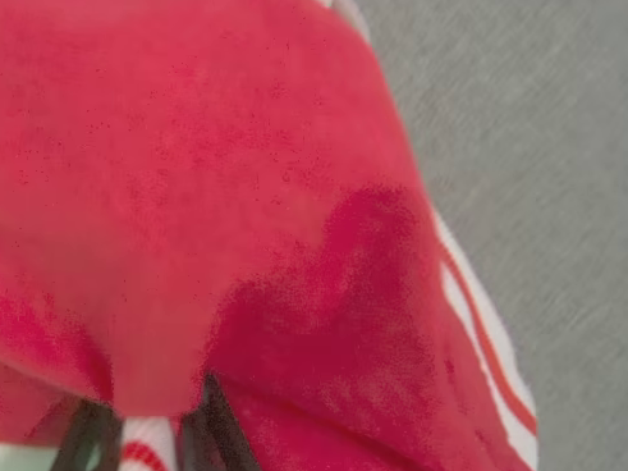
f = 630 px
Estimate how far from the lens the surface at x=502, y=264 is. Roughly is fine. 20 centimetres
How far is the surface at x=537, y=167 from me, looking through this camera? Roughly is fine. 22 centimetres
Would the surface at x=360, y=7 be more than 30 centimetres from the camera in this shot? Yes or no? no
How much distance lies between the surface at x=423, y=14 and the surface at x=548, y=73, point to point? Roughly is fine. 4 centimetres
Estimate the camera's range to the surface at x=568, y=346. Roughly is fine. 21 centimetres
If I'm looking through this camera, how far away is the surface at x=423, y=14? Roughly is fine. 21 centimetres
